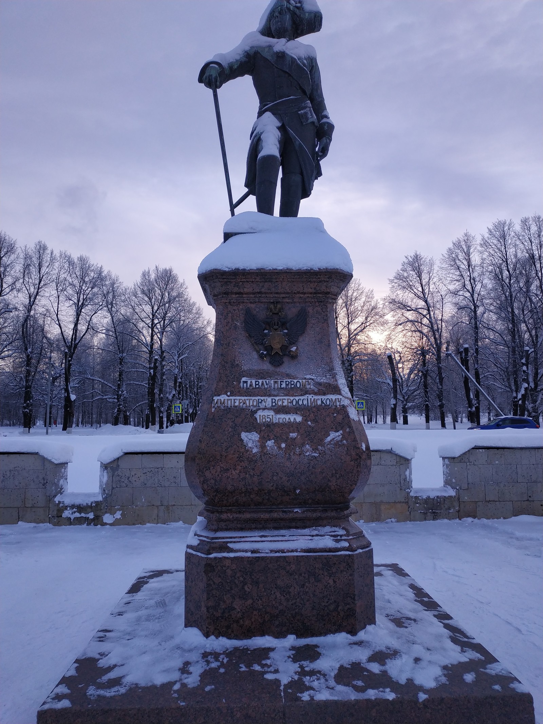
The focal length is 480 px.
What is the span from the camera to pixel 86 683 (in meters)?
2.25

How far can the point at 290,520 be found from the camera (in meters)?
2.83

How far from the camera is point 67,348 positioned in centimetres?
3195

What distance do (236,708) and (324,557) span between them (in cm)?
87

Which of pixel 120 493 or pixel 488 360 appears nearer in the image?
pixel 120 493

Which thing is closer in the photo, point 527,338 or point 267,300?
point 267,300

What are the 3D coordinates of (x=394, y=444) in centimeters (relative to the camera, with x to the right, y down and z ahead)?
(189, 127, 746)

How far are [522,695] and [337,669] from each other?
81cm

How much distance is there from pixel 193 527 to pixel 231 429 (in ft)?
2.27

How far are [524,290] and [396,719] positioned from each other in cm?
2989

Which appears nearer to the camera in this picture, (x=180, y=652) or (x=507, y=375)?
(x=180, y=652)

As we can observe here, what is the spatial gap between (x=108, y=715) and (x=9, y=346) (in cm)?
3444

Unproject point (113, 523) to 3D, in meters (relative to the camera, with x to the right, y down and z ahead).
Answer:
(-2.36, 2.42, 7.23)

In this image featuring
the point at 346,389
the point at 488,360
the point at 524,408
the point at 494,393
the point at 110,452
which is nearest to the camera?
the point at 346,389

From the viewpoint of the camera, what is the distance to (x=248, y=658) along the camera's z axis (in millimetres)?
2422

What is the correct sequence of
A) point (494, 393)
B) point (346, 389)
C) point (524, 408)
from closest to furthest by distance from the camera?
point (346, 389) → point (524, 408) → point (494, 393)

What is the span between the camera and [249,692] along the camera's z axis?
6.96 feet

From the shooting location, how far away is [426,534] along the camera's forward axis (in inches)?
262

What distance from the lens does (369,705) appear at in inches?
81.8

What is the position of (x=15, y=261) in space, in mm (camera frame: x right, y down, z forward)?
(-16144, -6325, 30453)

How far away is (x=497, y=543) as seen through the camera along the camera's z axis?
6.08 metres

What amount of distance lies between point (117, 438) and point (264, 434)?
62.3ft

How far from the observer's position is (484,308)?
98.1ft
